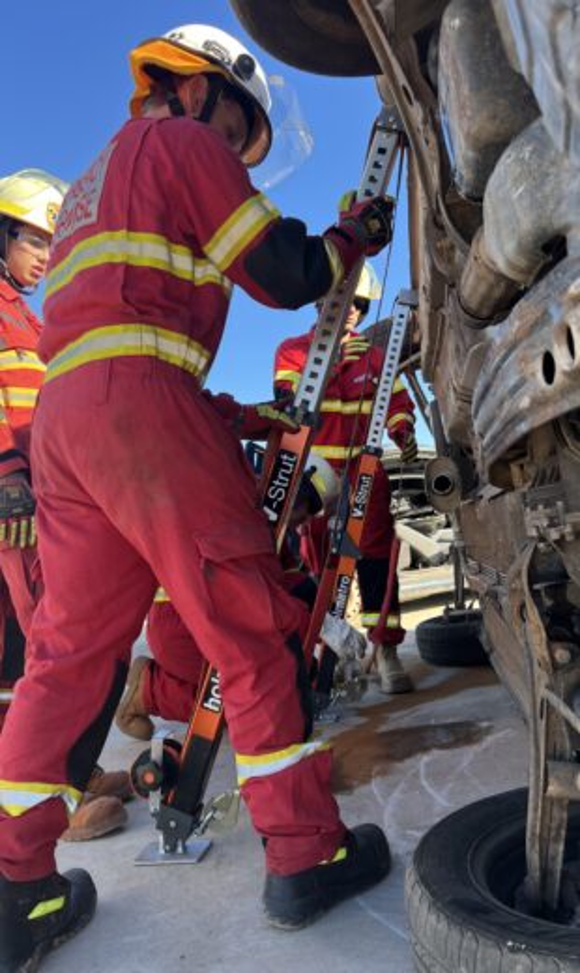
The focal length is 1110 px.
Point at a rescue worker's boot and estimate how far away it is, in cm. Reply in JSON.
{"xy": [328, 880], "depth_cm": 199.3}
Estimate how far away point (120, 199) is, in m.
2.096
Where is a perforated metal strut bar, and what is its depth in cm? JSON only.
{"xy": [277, 508], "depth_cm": 231.5}
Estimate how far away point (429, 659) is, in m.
3.911
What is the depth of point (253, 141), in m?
2.522
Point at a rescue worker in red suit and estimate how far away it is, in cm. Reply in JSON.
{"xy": [343, 457], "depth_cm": 380.1}
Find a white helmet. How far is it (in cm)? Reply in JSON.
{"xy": [203, 62], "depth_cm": 229.1}
